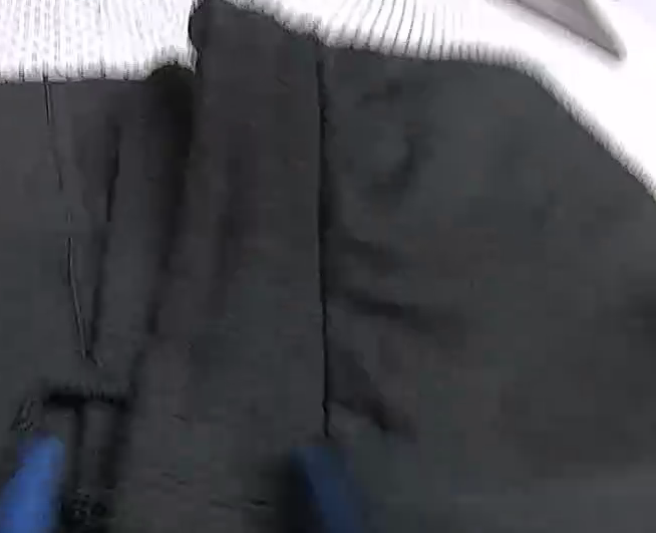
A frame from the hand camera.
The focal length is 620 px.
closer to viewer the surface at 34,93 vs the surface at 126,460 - the surface at 126,460
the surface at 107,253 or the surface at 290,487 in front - the surface at 290,487
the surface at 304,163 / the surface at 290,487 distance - 104 millimeters
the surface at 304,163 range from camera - 200 millimeters
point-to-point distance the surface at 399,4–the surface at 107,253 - 375 millimeters
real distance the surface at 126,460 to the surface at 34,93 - 133 millimeters
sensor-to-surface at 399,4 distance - 455 millimeters
